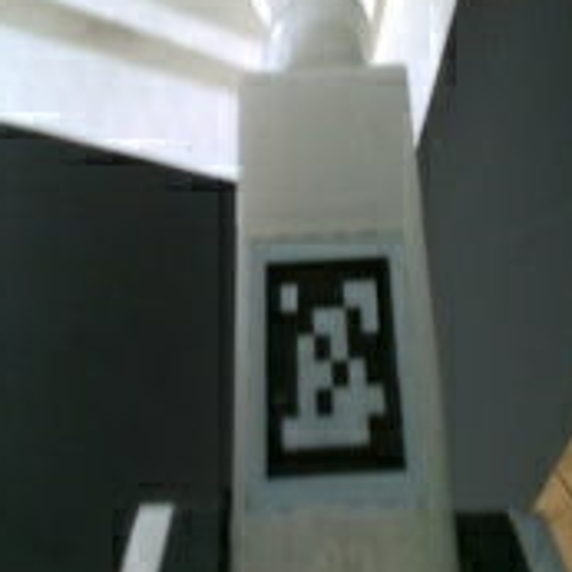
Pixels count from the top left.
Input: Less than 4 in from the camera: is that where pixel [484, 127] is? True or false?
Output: False.
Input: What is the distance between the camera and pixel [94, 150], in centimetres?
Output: 21.4 cm.
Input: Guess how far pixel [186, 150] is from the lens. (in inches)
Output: 7.0 in.
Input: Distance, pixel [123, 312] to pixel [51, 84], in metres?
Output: 0.094 m.
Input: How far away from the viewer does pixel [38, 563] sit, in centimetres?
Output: 34.0 cm.
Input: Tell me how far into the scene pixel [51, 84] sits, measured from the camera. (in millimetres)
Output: 167 mm.
